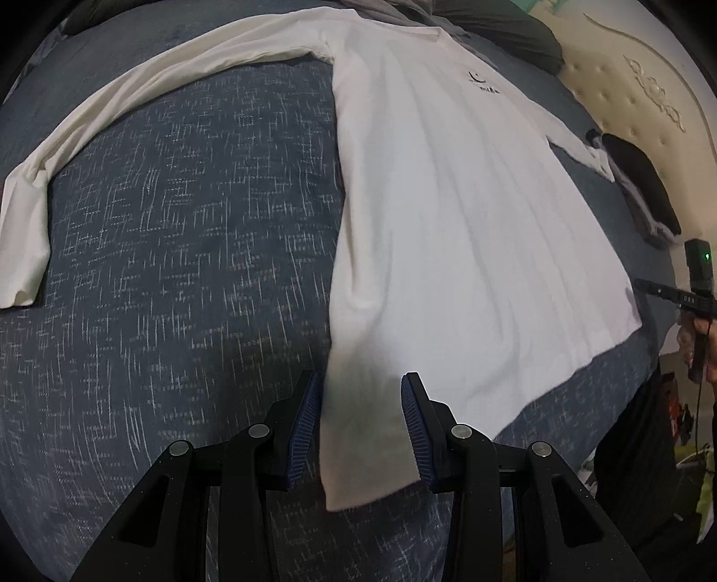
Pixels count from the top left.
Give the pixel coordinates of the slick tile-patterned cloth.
No slick tile-patterned cloth in view, so I can't say.
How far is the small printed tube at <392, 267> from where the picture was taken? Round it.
I can't see the small printed tube here.
Locate the blue speckled bedspread and estimate the distance from the camera (metres).
<188, 268>, 0.11 meters
Does this frame include the white long-sleeved shirt? Write 1 for yes and 0 for no.
1
What distance is the surface at <244, 222> from the camera at? Round it.
Approx. 0.13 meters.
Find the distance between the surface at <392, 136> and the surface at <232, 375>. Round it.
Approx. 0.19 meters.
